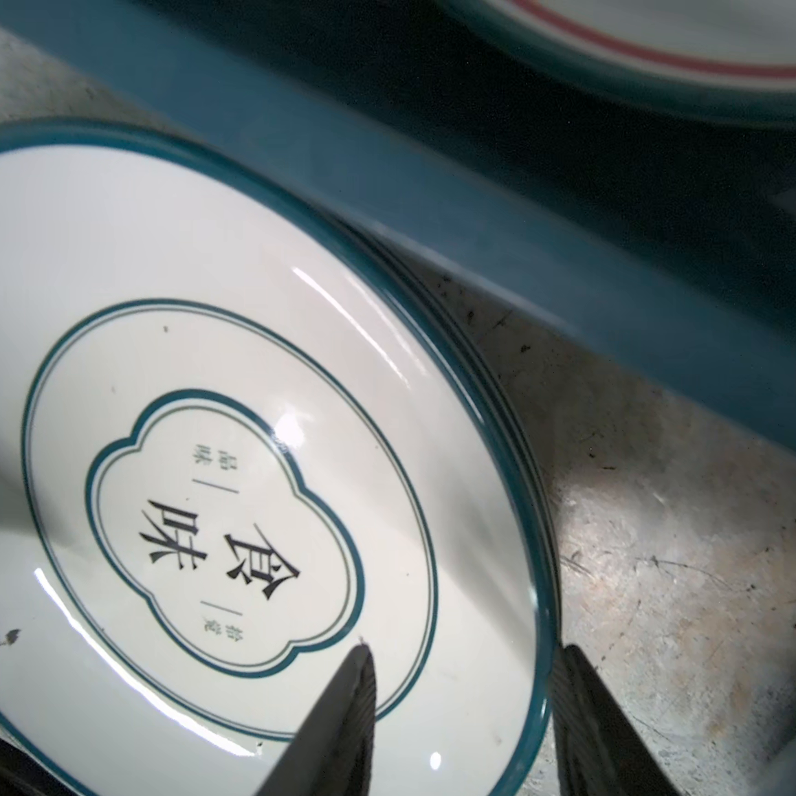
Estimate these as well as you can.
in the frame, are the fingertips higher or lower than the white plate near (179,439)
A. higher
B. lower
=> B
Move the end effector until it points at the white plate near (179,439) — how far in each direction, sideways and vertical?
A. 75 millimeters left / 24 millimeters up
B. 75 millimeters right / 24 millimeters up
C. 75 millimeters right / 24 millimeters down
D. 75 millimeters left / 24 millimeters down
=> A
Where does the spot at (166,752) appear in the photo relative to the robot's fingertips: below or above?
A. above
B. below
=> B
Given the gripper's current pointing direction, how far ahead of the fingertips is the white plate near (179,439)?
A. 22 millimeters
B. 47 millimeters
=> B
